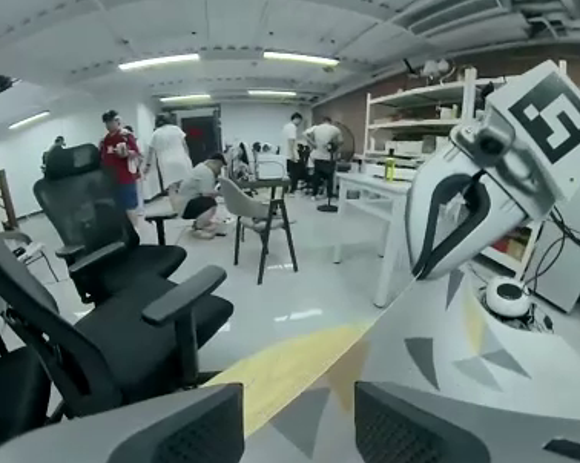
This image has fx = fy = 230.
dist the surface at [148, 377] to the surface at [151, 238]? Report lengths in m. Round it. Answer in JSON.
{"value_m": 2.8}
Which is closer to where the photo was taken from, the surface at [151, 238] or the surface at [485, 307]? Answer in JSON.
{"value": "surface at [485, 307]"}
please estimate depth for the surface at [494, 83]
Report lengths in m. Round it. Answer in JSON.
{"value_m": 1.6}
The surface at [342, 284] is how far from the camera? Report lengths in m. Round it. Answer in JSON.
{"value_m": 1.7}
